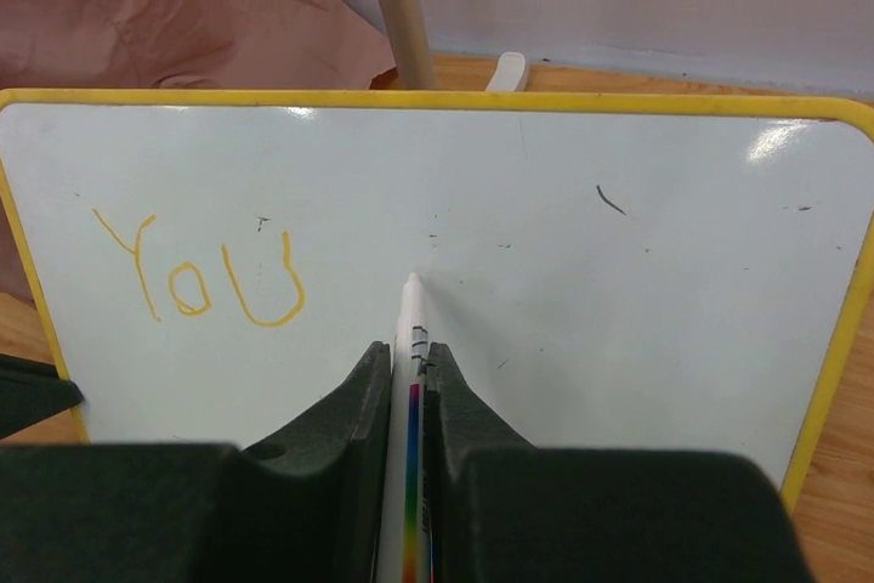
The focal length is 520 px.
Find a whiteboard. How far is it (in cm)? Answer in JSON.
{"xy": [629, 239], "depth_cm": 17.4}
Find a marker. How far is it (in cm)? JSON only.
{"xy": [404, 541], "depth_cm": 10.1}
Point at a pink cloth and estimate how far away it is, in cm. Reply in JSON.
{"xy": [0, 43], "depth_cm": 32.4}
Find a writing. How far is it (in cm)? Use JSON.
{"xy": [186, 309], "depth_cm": 23.6}
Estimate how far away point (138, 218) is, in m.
0.225
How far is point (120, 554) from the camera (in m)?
0.030
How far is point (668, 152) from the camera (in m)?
0.163
